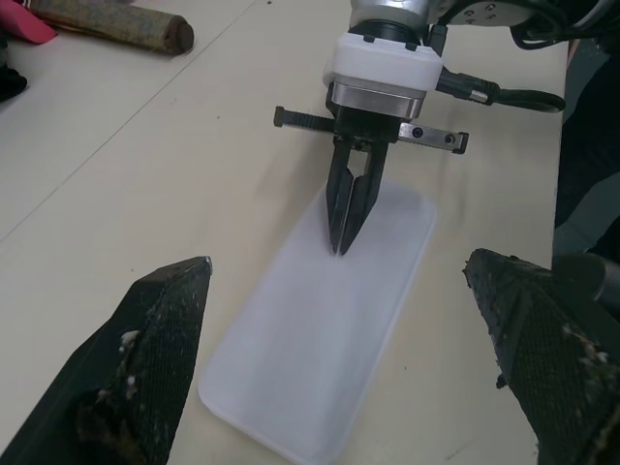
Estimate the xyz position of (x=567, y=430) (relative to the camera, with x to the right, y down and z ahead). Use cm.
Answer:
(4.4, 3.4, 6.5)

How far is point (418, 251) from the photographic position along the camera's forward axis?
0.282m

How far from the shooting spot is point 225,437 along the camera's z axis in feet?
0.706

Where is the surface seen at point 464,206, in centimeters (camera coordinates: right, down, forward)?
(12.4, -2.2, 30.6)

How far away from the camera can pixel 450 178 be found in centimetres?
32.2

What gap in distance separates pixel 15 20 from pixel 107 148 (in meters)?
0.199

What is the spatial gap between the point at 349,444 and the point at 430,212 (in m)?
0.178

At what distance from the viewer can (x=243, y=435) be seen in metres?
0.215

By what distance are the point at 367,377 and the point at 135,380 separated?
0.641ft

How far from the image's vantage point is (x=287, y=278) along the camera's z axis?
0.880 ft

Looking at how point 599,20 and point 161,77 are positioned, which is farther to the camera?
point 161,77

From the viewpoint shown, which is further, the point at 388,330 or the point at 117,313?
the point at 388,330

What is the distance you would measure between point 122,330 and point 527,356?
0.252ft

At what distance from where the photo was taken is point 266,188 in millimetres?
314

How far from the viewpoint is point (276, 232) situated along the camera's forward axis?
28.9 cm

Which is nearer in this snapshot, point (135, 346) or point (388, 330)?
point (135, 346)

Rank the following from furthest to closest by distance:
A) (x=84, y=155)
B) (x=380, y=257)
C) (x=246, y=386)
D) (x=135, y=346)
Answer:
(x=84, y=155), (x=380, y=257), (x=246, y=386), (x=135, y=346)

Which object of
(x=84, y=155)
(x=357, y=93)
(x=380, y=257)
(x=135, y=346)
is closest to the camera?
(x=135, y=346)

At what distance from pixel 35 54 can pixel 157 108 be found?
0.179 metres

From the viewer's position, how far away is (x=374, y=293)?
26.3cm

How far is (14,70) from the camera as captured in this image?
0.381m

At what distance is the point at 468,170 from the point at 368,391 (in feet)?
0.672

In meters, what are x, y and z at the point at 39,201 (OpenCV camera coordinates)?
(-0.224, -0.027, 0.313)
